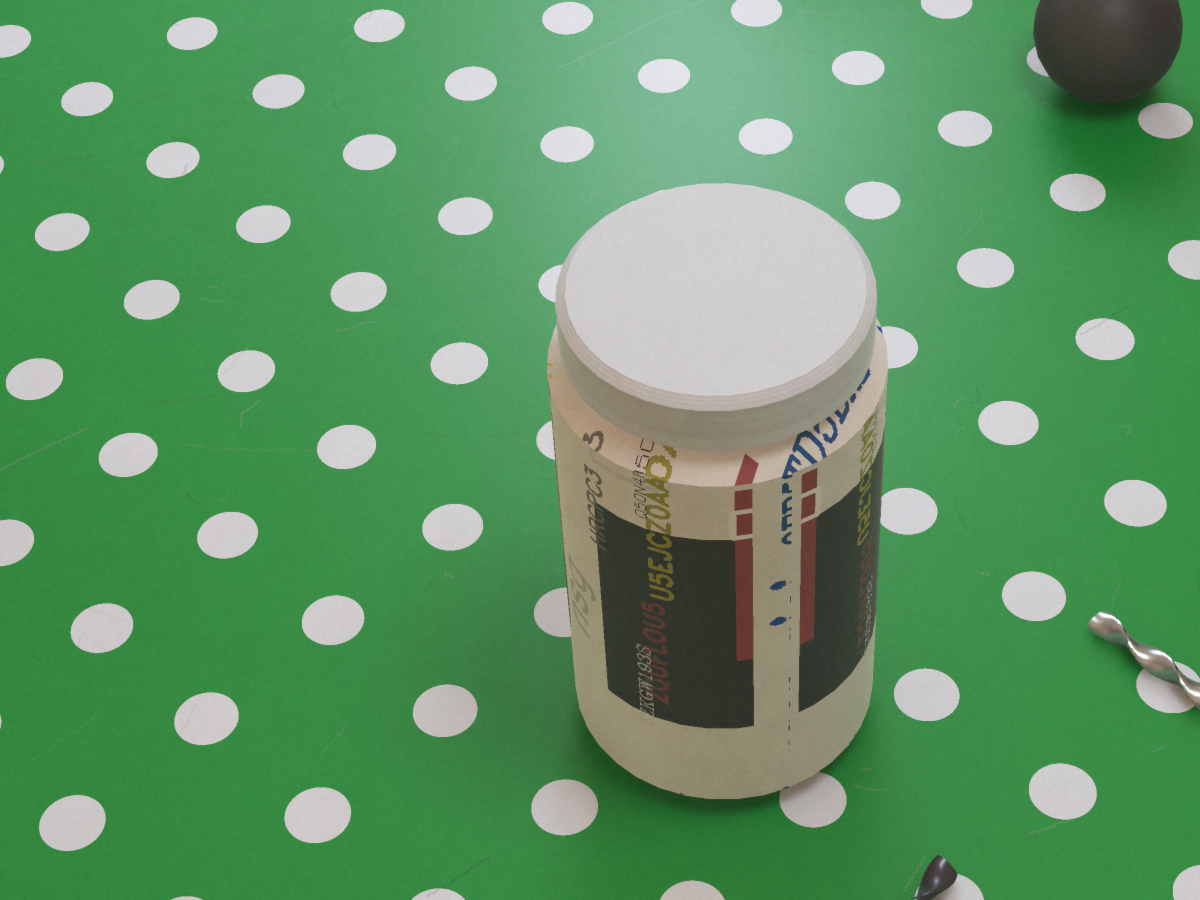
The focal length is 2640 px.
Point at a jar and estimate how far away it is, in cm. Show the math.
Pixel: (720, 485)
Edges: (558, 491), (881, 491)
Size in pixels = 881 − 558 = 323 px
Physical size ≈ 6.4 cm
Distance = focal length × physical size ÷ size in pixels = 2640 × 6.4 ÷ 323 = 52.3 cm
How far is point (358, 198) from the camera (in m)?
0.71
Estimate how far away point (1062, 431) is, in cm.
64.7
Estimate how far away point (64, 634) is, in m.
0.62
